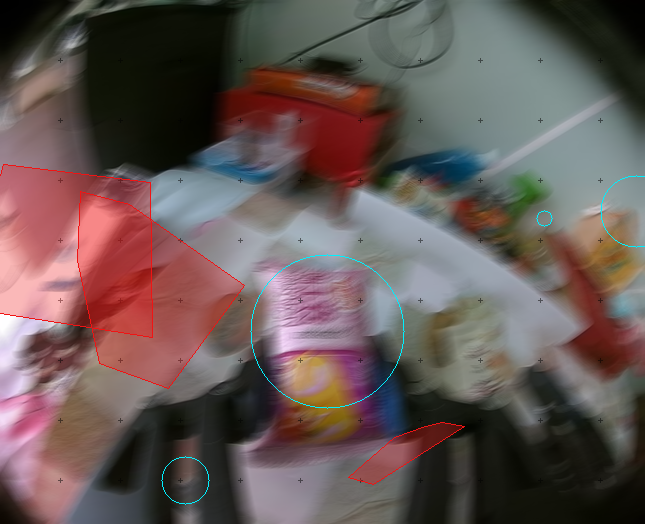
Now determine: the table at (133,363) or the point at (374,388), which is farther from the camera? table at (133,363)
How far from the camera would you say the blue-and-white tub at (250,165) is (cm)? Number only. 31.2
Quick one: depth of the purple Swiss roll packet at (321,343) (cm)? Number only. 9.6
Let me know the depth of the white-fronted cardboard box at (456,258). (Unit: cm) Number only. 25.7
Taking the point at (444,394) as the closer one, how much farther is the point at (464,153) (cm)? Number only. 29.4
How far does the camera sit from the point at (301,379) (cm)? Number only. 8.8
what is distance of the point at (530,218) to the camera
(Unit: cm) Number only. 41.2
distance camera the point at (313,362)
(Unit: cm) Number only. 9.1
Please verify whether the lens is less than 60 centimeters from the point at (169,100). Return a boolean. True
